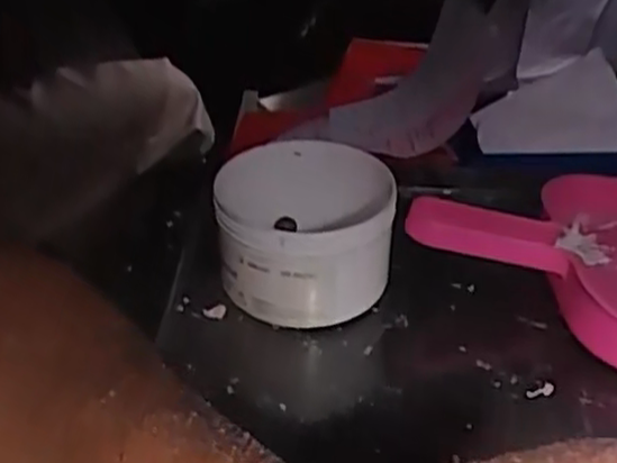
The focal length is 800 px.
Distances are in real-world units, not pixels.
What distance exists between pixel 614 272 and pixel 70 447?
0.313 metres

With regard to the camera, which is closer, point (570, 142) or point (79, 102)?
point (570, 142)

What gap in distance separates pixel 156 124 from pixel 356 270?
29.54 inches

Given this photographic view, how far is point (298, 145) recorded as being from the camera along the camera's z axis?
1.443 feet

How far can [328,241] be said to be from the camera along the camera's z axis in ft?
1.221

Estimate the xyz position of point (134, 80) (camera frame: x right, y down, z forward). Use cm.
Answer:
(-23.5, -20.4, 107.5)

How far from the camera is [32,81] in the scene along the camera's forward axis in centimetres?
103.6

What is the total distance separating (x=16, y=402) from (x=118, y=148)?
2.674 feet

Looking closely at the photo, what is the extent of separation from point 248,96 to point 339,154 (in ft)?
2.344

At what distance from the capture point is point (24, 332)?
0.936 feet

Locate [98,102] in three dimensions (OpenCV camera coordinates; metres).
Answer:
(-0.279, -0.171, 1.055)

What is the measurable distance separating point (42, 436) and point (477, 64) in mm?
506

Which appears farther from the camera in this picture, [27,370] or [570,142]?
[570,142]

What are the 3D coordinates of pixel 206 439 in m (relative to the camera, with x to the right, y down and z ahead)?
(-0.029, 0.060, 0.228)

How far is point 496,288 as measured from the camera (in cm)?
42.5

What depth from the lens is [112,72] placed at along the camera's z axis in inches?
41.87

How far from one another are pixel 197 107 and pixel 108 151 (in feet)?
0.475

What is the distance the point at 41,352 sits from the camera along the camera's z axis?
0.906 ft

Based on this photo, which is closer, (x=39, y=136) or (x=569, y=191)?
(x=569, y=191)

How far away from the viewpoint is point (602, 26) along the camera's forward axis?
2.230 ft

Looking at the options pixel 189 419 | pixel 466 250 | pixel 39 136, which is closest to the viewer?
pixel 189 419

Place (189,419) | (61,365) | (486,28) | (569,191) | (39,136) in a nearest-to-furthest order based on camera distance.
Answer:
(189,419)
(61,365)
(569,191)
(486,28)
(39,136)

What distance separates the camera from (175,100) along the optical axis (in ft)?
3.569
